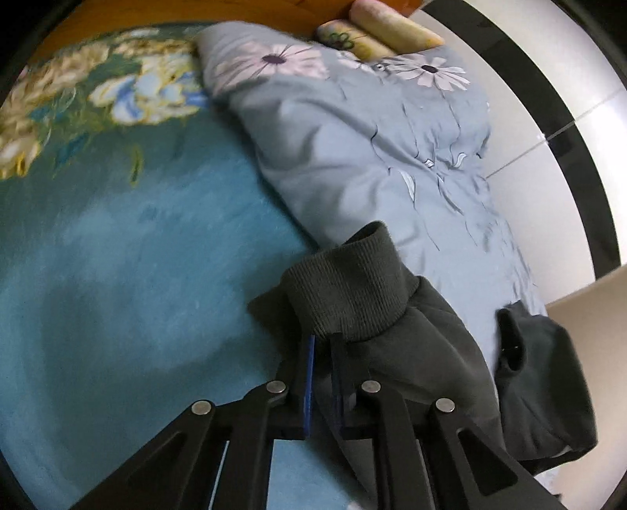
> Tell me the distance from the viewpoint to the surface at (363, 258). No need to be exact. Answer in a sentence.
The distance from the camera to the surface at (363, 258) is 127 mm.
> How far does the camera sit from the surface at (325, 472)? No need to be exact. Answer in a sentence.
The estimated depth of the surface at (325, 472) from the camera is 141 mm.
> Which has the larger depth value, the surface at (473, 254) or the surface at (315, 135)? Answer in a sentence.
Between the surface at (473, 254) and the surface at (315, 135), the more distant from the lens is the surface at (473, 254).
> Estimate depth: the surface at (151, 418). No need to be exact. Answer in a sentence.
Seen from the camera, the surface at (151, 418) lies at a depth of 98 mm.
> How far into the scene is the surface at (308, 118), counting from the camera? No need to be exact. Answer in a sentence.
Seen from the camera, the surface at (308, 118) lies at a depth of 176 mm.
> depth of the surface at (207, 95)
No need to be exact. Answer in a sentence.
The surface at (207, 95) is at a depth of 207 mm.
